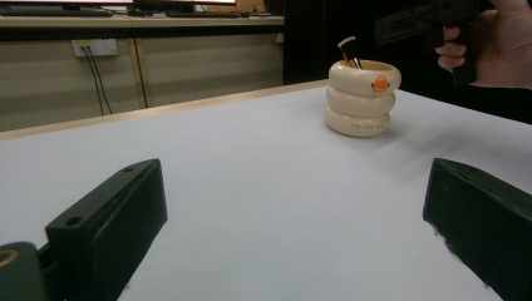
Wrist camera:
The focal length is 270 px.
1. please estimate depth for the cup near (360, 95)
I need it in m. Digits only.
0.379
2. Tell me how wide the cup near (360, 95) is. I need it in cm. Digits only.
9.8
